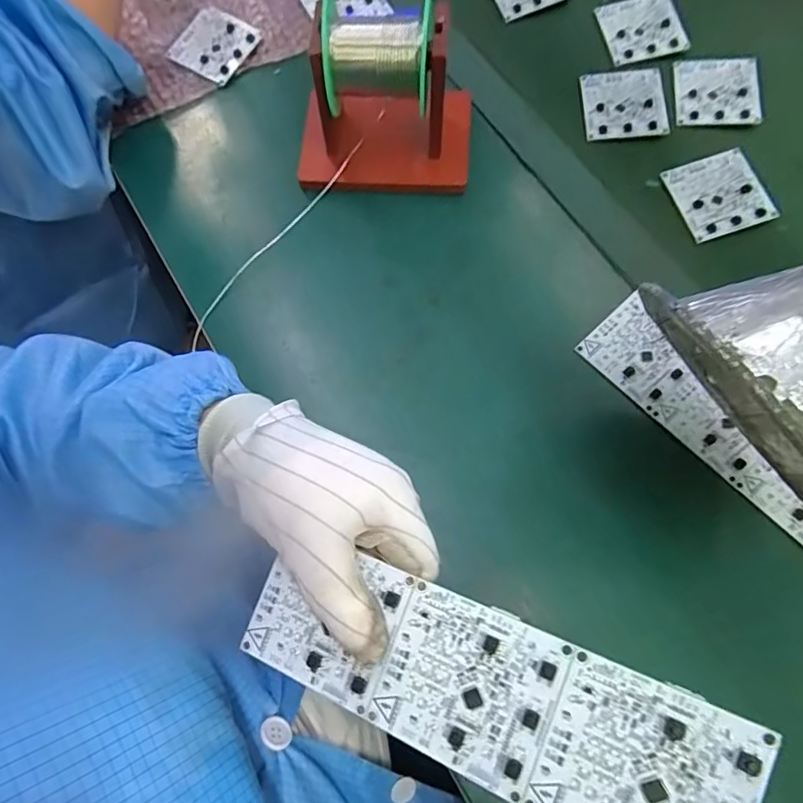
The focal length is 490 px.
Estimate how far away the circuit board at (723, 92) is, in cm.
43.2
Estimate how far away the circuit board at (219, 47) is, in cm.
45.8
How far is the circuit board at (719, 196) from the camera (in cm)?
40.0
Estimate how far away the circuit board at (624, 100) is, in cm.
43.0
